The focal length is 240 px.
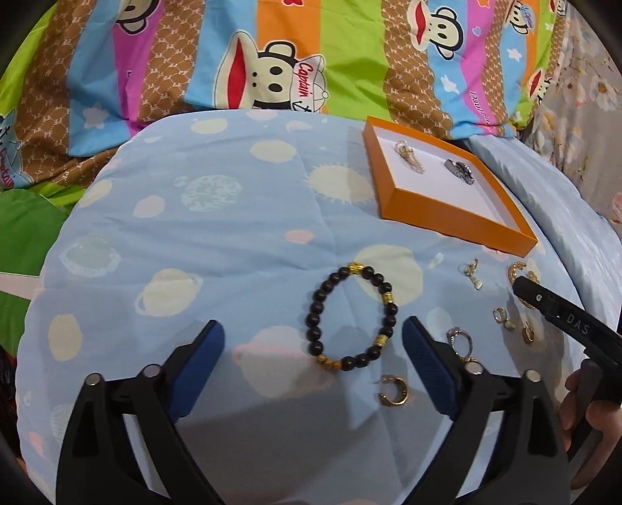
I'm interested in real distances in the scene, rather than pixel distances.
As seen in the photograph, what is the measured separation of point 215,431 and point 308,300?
0.091 metres

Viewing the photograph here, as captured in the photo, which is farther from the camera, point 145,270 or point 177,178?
point 177,178

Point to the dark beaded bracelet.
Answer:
(352,316)

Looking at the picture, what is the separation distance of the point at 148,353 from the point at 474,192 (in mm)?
398

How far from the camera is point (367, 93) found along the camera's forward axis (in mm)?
408

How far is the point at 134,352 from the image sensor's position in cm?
9.7

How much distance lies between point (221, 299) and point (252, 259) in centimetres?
3.3

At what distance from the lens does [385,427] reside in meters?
0.096

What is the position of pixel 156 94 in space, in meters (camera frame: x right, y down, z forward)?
(-0.288, -0.296, 0.305)

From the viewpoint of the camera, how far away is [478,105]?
0.464 metres

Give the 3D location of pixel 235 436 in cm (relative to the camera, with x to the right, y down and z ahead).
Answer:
(-3.6, 8.8, 8.5)

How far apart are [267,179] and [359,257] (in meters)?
0.109

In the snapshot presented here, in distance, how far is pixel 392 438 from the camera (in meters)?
0.092

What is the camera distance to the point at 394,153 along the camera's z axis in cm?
29.6

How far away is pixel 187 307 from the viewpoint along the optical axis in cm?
12.2

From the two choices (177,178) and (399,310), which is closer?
(399,310)

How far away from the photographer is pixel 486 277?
0.574 ft

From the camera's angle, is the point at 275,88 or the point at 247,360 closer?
the point at 247,360
